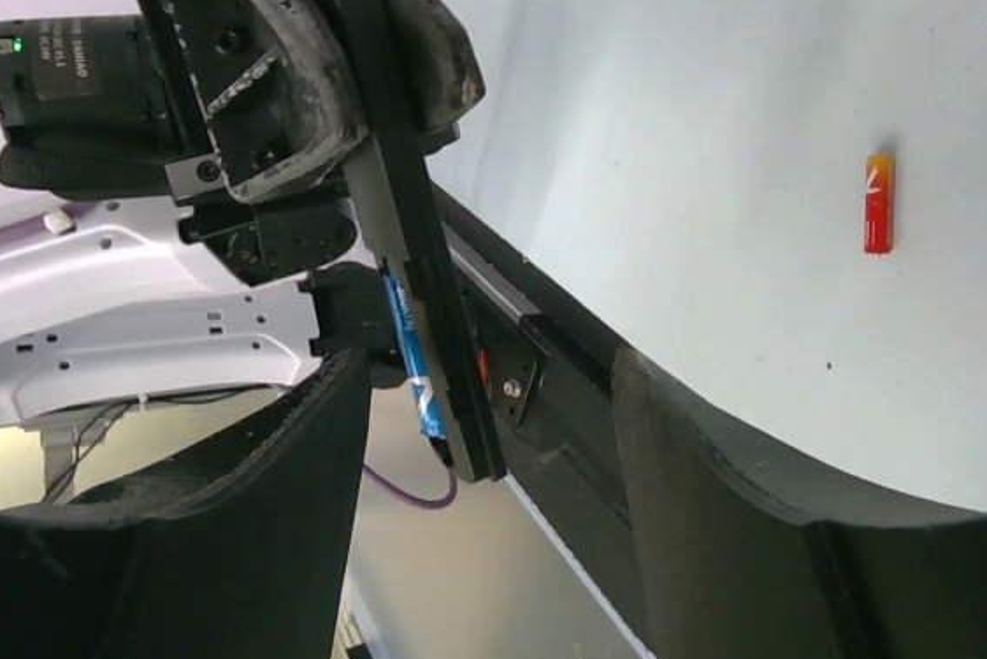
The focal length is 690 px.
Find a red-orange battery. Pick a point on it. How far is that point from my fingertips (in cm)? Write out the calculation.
Where the fingertips would meet: pixel (490, 359), depth ~ 14.9 cm
Red-orange battery: pixel (880, 164), depth ~ 29.4 cm
Forward = object depth - fingertip depth = 29.4 - 14.9 = 14.5 cm
Right of the fingertips ~ 16.7 cm
Down from the fingertips ~ -6.8 cm
Straight-line distance = sqrt(forward**2 + right**2 + down**2) = sqrt(14.5**2 + 16.7**2 + (-6.8)**2) = 23.1 cm
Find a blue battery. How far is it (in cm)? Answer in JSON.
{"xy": [431, 422], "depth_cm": 16.0}
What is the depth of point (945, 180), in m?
0.28
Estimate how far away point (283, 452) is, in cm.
8.9
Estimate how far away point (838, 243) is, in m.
0.32
